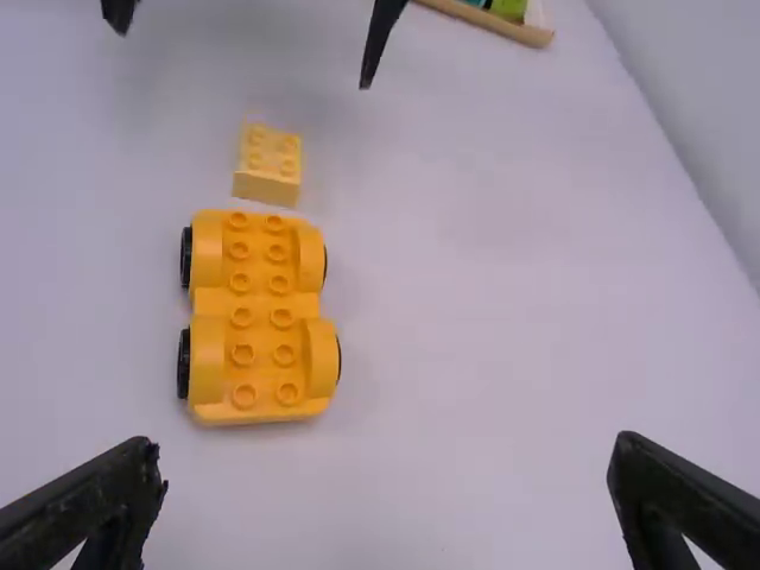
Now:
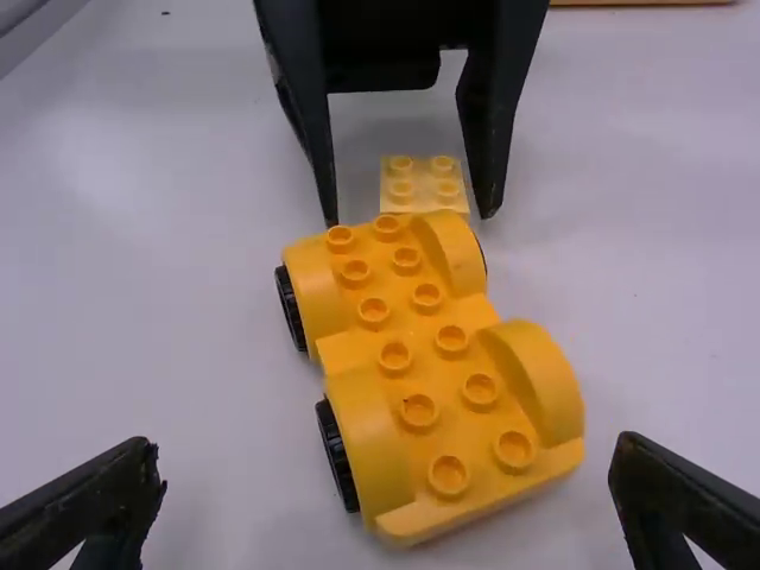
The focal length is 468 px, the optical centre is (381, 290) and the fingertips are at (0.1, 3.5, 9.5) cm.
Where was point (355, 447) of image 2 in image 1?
[196, 363]
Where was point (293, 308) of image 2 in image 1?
[188, 261]
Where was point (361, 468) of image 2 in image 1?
[196, 376]
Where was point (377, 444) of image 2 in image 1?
[210, 365]
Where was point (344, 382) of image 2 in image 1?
[204, 322]
